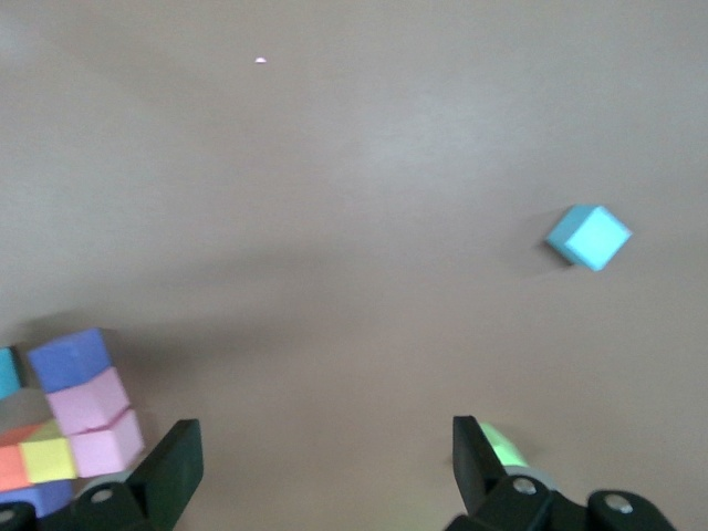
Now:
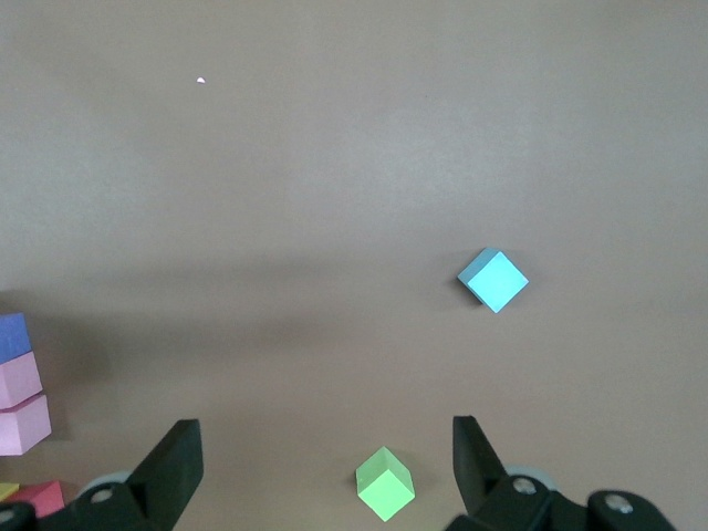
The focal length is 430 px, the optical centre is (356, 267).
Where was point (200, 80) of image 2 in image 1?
[260, 60]
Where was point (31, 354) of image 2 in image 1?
[113, 369]
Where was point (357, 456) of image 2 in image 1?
hidden
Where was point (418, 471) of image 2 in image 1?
[523, 442]
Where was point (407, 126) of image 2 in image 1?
[483, 85]
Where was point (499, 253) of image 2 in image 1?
[597, 209]
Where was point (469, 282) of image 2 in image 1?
[566, 242]
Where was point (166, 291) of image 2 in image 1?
[245, 288]
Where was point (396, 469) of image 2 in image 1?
[500, 443]
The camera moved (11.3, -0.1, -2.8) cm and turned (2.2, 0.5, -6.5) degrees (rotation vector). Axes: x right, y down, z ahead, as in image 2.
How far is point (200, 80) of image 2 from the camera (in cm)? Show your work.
Match in image 1: (260, 60)
Lens distortion: small
Without the rotation = (260, 60) rotated by (-2.2, -0.5, 6.5) degrees = (281, 70)
Disparity in x = 281 - 200 = 81 px
Pixels from centre = 281 - 356 = -75 px
Depth = (focal length * move right - pixels from centre * move ahead) / disparity = (430 * 11.3 - (-75) * (-2.8)) / 81 = (4859 - 210) / 81 = 4649 / 81 = 57.4 cm
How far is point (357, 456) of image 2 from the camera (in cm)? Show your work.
Match in image 1: hidden, so can't triangulate
Depth: about 66.1 cm
